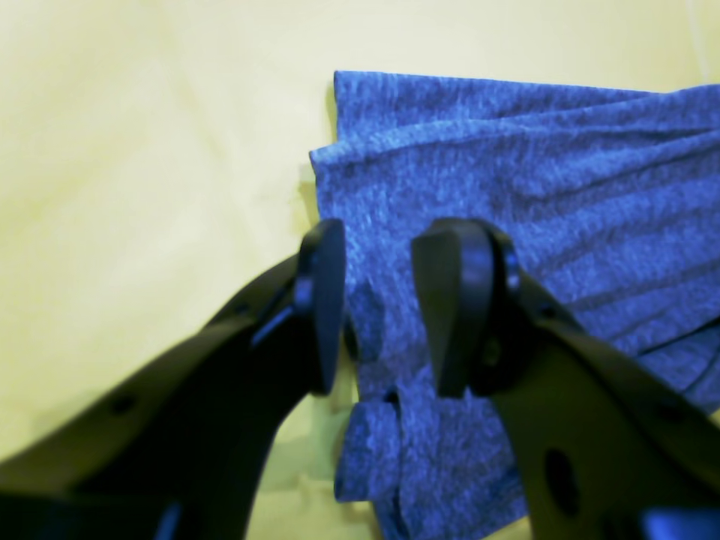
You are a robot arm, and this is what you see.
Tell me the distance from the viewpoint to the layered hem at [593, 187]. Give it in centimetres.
19.9
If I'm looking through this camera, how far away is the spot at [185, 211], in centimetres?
16.8
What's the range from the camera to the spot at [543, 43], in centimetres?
19.3
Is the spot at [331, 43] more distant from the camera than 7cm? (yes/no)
Yes.
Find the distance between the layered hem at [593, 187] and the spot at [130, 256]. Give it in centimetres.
21.3
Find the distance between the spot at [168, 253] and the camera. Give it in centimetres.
16.7
